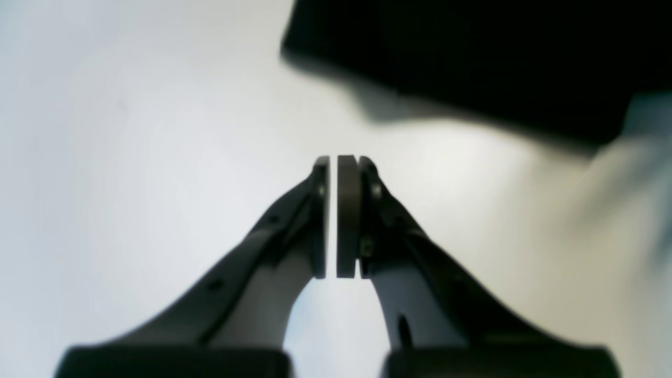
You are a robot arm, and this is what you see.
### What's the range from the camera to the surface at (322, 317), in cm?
Estimated at 16 cm.

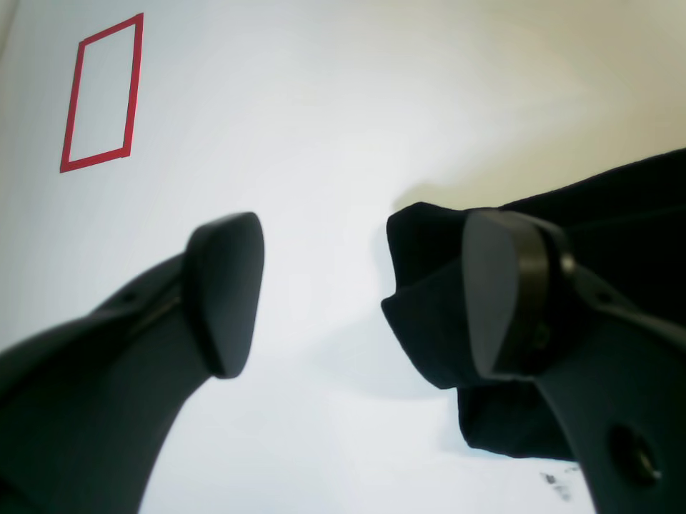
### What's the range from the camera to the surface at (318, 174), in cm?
Estimated at 28 cm.

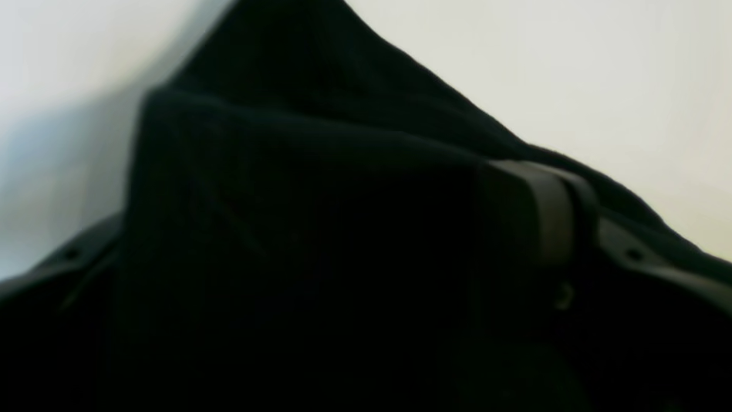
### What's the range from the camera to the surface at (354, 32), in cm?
Estimated at 13 cm.

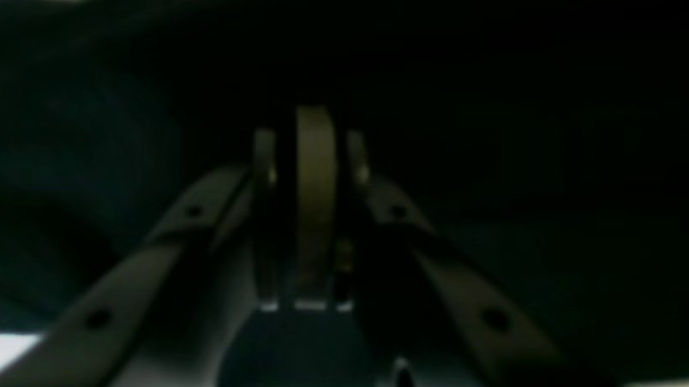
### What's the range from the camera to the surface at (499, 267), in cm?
Estimated at 14 cm.

